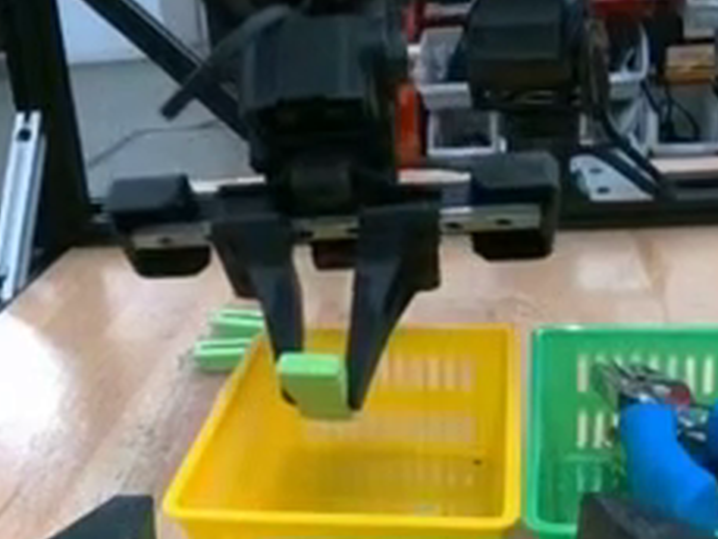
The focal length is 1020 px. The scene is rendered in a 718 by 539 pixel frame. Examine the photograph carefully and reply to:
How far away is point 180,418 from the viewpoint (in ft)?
1.68

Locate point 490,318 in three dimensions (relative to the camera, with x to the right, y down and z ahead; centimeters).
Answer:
(7.6, 3.0, 61.1)

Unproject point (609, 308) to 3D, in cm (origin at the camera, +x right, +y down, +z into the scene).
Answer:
(14.4, 2.4, 60.8)

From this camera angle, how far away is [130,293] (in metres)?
0.69

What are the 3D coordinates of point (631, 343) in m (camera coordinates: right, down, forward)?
(0.113, 0.032, 0.439)

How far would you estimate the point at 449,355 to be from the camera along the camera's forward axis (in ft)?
1.46

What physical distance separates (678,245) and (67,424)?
422mm

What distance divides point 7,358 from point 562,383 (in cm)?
33.6

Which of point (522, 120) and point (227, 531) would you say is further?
point (522, 120)

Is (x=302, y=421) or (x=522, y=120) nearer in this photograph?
(x=302, y=421)

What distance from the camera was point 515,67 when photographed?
673 mm

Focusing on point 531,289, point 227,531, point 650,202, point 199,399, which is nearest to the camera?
point 227,531

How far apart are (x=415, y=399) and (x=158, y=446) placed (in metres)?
0.13

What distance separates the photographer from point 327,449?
0.45 meters

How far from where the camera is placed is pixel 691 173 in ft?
2.62

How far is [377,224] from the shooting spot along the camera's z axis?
0.40 meters

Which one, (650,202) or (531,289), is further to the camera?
(650,202)

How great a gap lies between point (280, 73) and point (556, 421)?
0.19m

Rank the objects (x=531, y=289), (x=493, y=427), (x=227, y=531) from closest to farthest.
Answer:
(x=227, y=531), (x=493, y=427), (x=531, y=289)

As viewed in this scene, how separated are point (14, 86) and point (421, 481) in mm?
498

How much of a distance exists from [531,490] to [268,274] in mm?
139

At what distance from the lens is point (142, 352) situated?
594 mm

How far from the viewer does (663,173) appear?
2.538 feet
